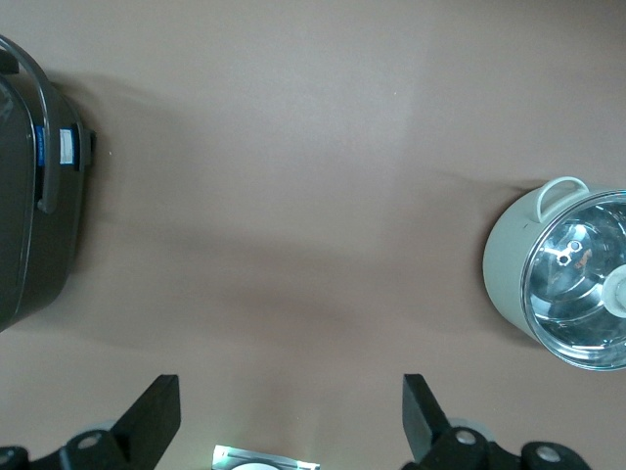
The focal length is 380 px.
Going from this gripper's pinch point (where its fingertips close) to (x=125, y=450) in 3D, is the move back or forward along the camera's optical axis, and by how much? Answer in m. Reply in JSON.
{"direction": "back", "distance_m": 0.052}

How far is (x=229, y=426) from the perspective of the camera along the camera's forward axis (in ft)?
2.203

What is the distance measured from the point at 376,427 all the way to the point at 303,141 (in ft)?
1.683

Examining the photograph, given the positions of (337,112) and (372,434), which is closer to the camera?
(337,112)

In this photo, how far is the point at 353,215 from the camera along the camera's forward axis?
60.2 cm

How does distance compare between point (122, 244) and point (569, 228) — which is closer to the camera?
point (569, 228)

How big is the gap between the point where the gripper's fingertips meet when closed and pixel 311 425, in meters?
0.577

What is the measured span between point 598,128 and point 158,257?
0.721 m

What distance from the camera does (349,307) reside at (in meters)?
0.633

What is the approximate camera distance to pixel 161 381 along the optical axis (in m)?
0.145

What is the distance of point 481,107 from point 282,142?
30.9cm

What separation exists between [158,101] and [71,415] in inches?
22.09

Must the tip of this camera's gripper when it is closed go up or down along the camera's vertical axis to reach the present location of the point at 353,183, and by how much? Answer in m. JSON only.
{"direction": "up", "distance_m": 0.149}

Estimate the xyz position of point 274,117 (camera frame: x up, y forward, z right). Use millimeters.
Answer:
(183, 571, -63)

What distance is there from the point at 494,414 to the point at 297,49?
0.700 meters

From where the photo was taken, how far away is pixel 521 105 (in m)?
0.575

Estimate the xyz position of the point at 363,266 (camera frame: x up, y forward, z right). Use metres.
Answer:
(-0.045, 0.619, 0.077)

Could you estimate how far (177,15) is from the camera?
541 millimetres

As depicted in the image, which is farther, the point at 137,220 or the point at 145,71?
the point at 137,220

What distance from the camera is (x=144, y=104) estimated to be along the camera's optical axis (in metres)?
0.564

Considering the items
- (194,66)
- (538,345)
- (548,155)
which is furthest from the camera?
(538,345)

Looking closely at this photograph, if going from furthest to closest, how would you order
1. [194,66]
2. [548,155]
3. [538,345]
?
1. [538,345]
2. [548,155]
3. [194,66]

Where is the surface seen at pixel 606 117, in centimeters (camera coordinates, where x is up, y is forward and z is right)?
(18.7, 58.1, 44.9)

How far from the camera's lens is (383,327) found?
0.640m

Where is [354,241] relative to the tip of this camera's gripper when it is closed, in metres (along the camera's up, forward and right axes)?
(0.059, 0.446, 0.072)

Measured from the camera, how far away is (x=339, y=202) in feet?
1.961

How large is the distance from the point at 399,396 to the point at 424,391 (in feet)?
1.931
